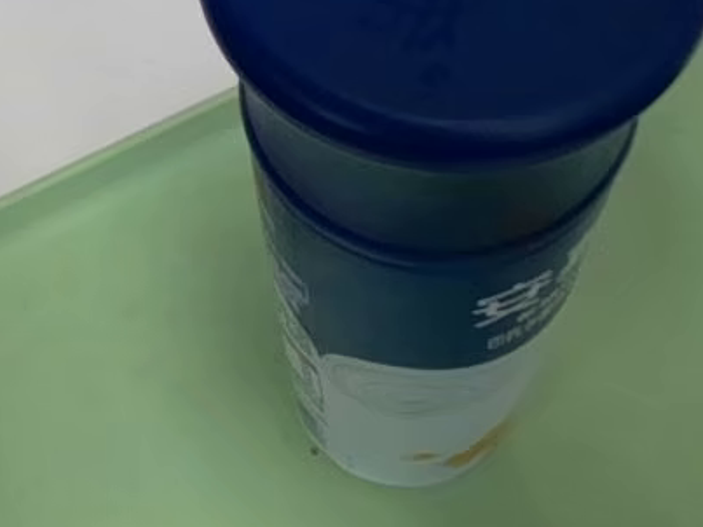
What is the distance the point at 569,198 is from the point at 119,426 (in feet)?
0.57

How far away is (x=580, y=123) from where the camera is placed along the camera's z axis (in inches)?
3.85

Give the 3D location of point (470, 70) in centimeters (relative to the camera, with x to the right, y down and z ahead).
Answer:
(1.0, -1.7, 9.8)

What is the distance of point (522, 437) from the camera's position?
0.27 meters

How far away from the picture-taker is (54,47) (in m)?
0.30

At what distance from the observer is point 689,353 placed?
0.27 m

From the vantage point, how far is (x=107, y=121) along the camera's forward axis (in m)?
0.30

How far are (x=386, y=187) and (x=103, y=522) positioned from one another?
177 millimetres

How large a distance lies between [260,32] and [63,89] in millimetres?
213

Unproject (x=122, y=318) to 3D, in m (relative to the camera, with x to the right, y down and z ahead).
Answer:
(-0.056, 0.013, 0.276)

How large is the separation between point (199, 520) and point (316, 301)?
0.13 metres

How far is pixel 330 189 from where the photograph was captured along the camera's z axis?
4.49 inches

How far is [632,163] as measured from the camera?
28.9cm

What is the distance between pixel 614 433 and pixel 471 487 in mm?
35

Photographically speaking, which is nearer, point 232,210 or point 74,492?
point 74,492

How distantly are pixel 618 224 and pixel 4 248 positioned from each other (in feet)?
0.51

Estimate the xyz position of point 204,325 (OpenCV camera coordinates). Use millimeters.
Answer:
(-36, 15, 275)

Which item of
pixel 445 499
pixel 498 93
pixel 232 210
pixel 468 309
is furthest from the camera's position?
pixel 232 210

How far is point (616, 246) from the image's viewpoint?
0.921 feet

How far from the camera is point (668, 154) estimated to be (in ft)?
0.95

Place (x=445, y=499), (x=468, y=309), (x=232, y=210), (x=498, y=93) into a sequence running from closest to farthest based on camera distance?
(x=498, y=93) → (x=468, y=309) → (x=445, y=499) → (x=232, y=210)

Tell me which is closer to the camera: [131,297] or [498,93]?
[498,93]
